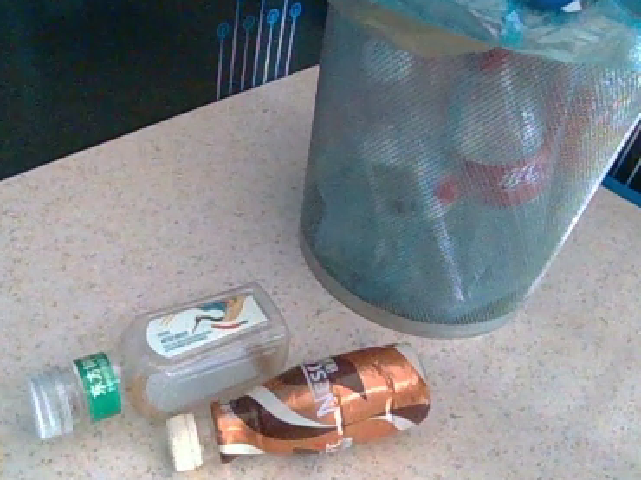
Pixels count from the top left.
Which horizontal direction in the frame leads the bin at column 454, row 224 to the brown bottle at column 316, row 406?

Left.

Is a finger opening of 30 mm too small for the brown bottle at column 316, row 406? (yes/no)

Yes.

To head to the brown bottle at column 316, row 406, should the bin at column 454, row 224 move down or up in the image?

Down.

